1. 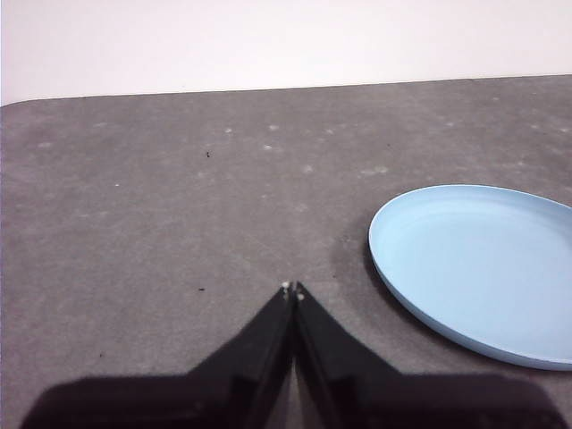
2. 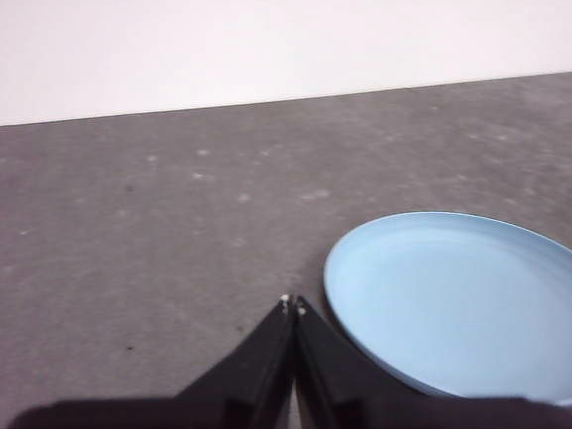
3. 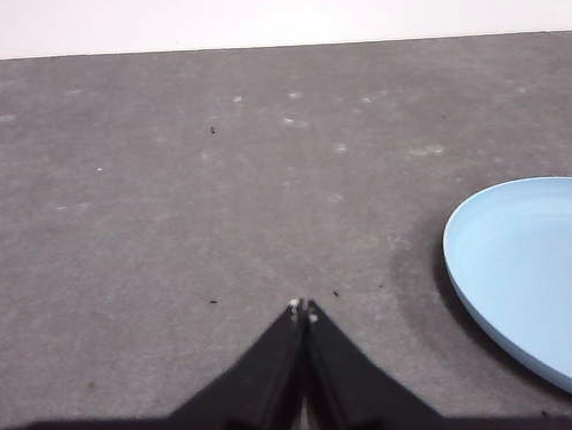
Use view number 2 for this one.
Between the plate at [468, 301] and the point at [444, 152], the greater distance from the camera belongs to the point at [444, 152].
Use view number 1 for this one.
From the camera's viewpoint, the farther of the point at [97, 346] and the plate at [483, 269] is the plate at [483, 269].
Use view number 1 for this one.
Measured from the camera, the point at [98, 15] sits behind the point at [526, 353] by 39.7 centimeters.
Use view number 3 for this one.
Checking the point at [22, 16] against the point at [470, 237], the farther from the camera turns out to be the point at [22, 16].
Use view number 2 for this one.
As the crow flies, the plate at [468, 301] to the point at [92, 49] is 63.3 centimeters.
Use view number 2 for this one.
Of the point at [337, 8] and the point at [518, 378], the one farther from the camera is the point at [337, 8].
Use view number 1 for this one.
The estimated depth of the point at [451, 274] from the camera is 31.6 centimeters.
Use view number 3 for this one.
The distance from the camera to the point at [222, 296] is 31.4 centimeters.
